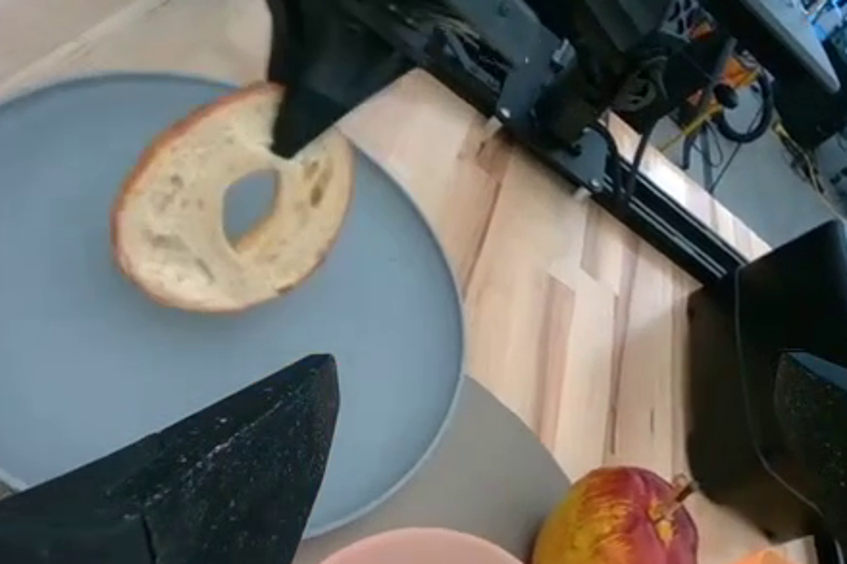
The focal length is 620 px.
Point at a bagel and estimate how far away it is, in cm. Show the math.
Position in the image: (205, 274)
Opposite edges: (151, 145), (317, 267)
Apparent size = sqrt((317 - 151)^2 + (267 - 145)^2) = 206 px
True size ≈ 8.9 cm
Distance = focal length * true size / apparent size = 620 * 8.9 / 206 = 26.8 cm
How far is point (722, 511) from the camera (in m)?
0.489
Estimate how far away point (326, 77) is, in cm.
26.5
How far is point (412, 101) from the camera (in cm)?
52.0
